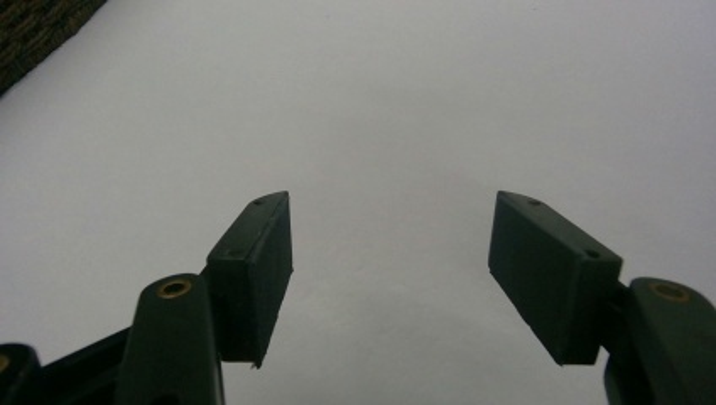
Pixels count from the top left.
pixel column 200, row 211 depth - 8.3 inches
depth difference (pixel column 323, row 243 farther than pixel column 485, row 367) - 1.4 inches
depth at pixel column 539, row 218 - 3.3 inches
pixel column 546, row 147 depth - 7.6 inches
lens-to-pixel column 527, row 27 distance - 9.0 inches
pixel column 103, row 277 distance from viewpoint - 8.0 inches
